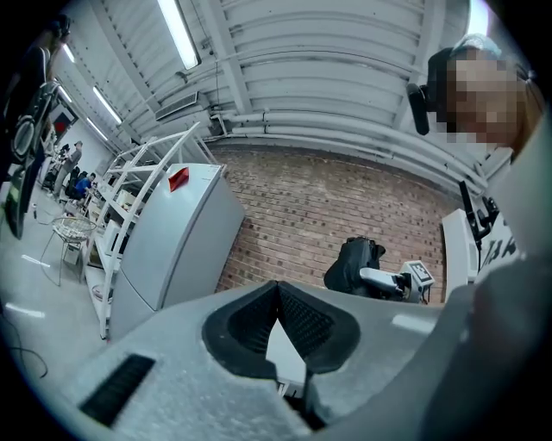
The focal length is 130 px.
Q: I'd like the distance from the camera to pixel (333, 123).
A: 43.1in
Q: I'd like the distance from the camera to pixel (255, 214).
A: 48.4in
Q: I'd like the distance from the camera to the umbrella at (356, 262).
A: 9.9in
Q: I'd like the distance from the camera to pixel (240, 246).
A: 44.0in
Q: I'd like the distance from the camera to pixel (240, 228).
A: 46.9in
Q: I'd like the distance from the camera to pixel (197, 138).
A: 40.6in
